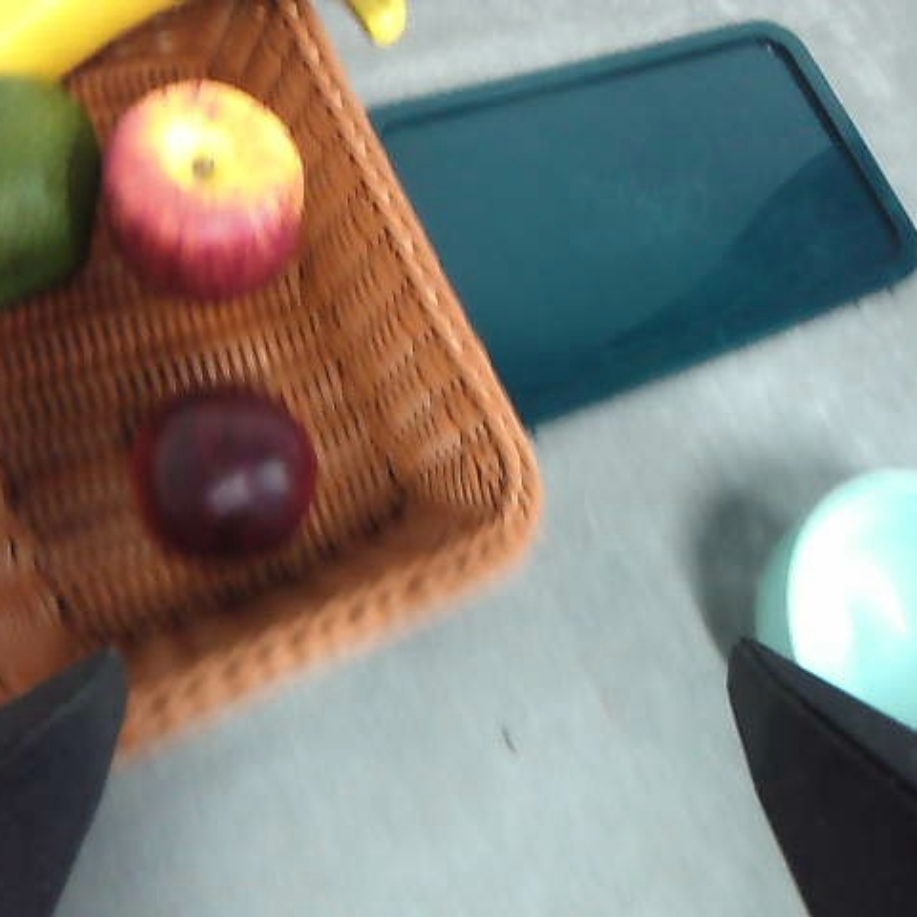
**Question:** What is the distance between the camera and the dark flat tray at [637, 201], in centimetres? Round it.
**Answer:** 42 cm

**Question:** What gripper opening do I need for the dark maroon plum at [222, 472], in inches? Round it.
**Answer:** 2 in

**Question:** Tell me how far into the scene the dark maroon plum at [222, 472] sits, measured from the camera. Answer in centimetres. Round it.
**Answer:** 27 cm

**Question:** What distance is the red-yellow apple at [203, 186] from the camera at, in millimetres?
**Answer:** 287 mm

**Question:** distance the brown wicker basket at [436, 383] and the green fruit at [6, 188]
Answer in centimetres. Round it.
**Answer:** 16 cm

